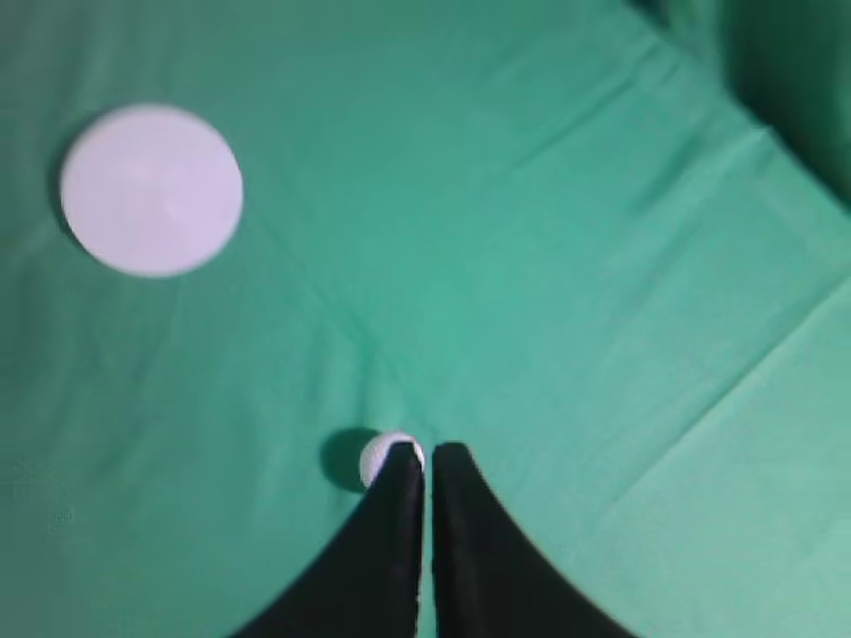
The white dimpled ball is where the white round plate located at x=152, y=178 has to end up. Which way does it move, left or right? right
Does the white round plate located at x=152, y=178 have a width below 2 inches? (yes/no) No.
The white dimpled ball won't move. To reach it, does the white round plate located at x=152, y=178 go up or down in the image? down
